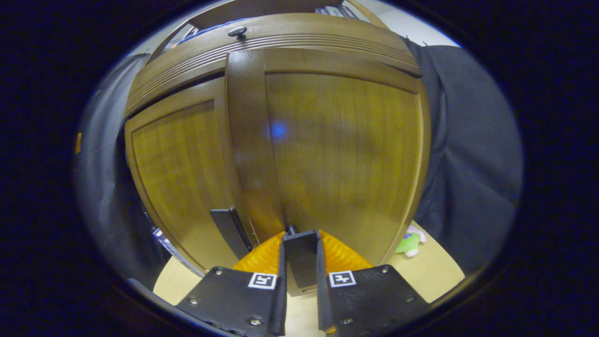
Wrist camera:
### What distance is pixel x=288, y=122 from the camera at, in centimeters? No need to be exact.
That's 11 cm.

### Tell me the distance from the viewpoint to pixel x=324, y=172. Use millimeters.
Roughly 135 mm from the viewpoint.

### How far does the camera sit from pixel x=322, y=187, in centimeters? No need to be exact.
14 cm from the camera.

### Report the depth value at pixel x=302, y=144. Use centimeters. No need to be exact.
Around 12 cm.

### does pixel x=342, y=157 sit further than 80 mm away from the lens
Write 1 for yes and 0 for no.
1

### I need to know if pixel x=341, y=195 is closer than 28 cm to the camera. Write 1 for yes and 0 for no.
1

